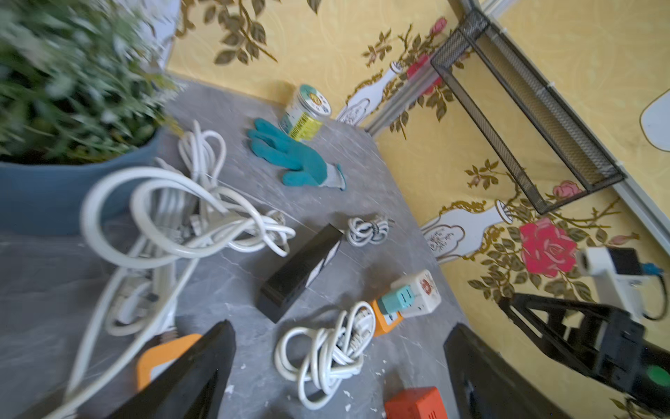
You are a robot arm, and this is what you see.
How should I move, left or right, to get my gripper in line with the teal charger plug at [397, 299]? -> Right
Would the gripper still be short of the teal charger plug at [397, 299] after advancing 9 cm in the direction it points? Return a boolean. -> True
